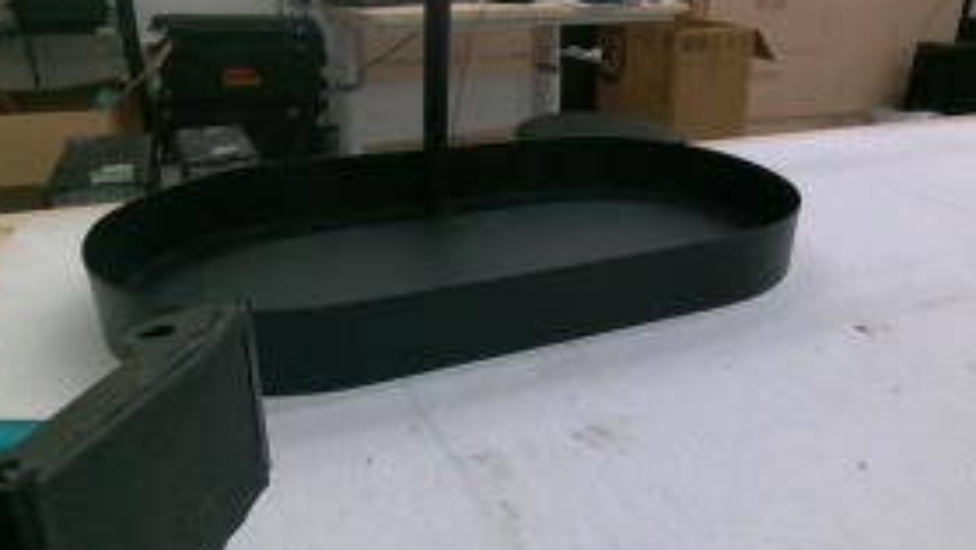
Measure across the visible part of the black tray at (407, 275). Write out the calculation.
True size ≈ 28.5 cm
Edges: (97, 302), (795, 214)
Size in the image = √((795 − 97)² + (302 − 214)²) = 704 px
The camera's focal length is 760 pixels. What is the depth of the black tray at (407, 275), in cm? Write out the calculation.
Distance from the camera = focal length × true size / size in the image = 760 × 28.5 / 704 = 30.8 cm
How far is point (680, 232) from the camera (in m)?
0.375
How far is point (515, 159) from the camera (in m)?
0.406
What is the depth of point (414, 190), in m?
0.385
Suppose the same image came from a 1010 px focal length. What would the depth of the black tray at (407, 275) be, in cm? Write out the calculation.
Distance from the camera = focal length × true size / size in the image = 1010 × 28.5 / 704 = 40.9 cm
